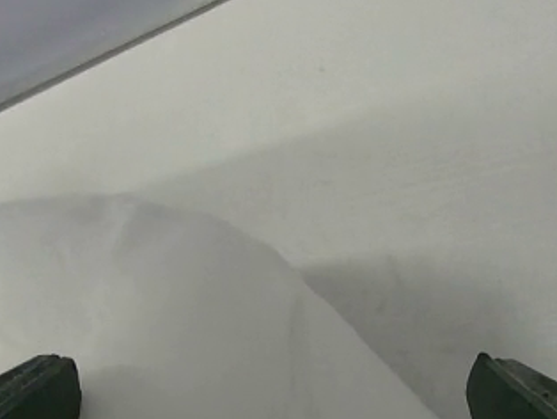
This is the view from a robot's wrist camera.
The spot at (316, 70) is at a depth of 19.7 in.
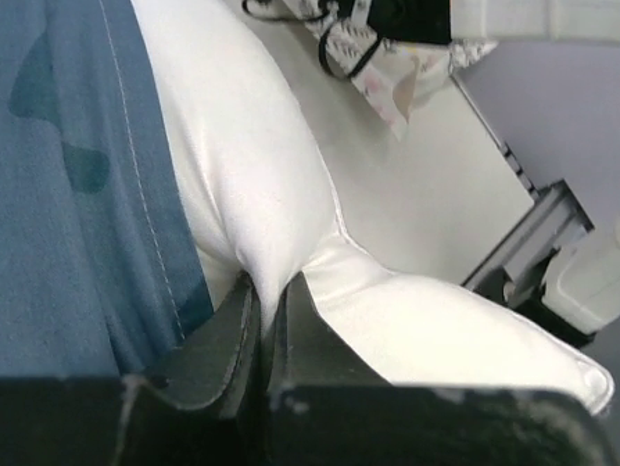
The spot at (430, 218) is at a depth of 24.4 in.
